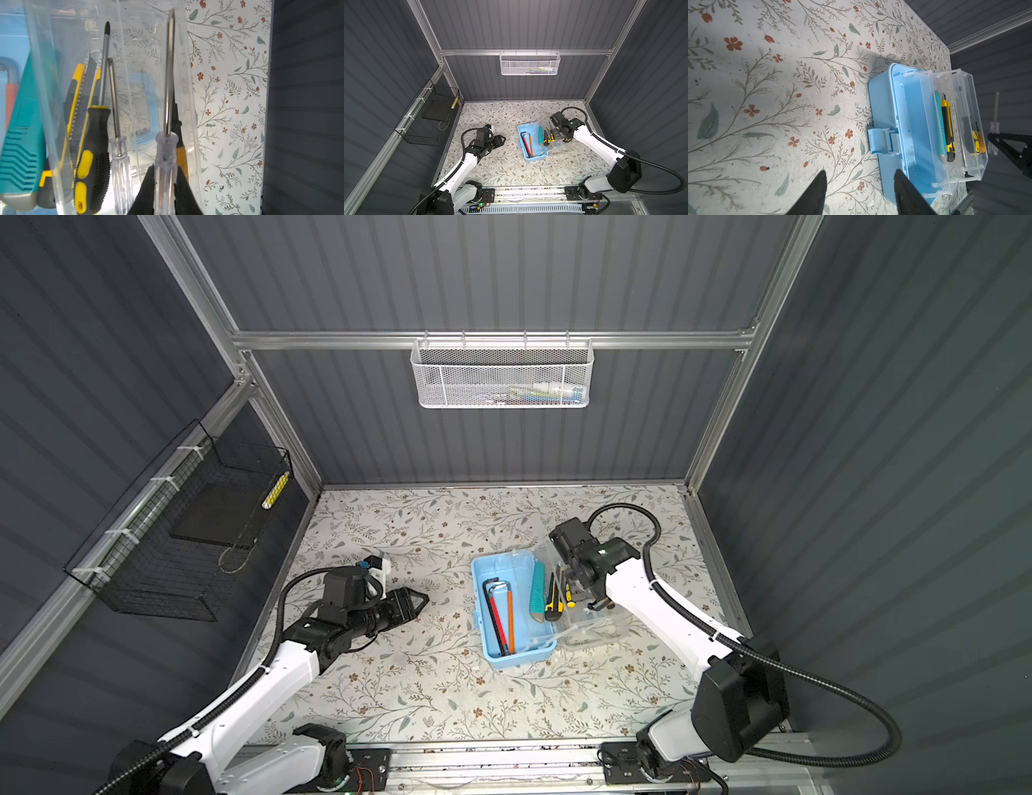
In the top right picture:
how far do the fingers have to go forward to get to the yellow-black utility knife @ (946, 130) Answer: ~6.9 in.
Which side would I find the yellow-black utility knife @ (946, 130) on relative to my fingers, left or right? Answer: Right.
